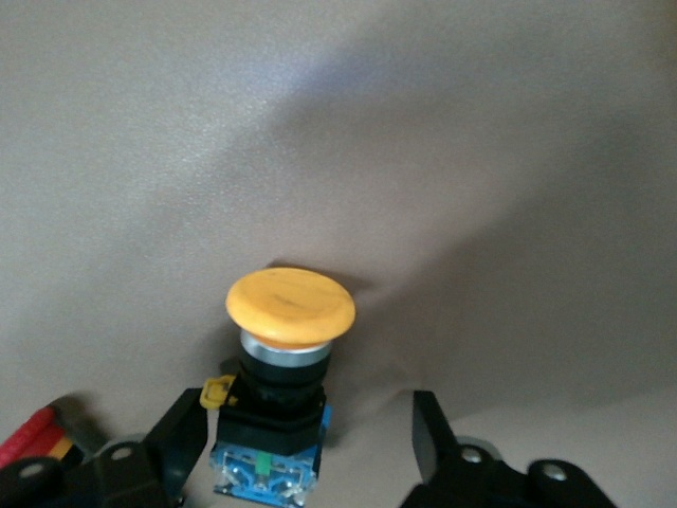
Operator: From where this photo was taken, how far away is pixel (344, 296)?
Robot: 0.132m
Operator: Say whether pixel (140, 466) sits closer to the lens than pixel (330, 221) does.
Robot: Yes
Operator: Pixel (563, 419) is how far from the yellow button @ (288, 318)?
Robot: 0.111m
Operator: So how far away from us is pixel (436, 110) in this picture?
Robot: 0.123m
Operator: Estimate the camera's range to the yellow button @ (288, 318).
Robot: 0.119m
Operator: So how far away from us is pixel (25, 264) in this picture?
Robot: 0.153m
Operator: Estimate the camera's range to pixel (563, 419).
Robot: 0.151m
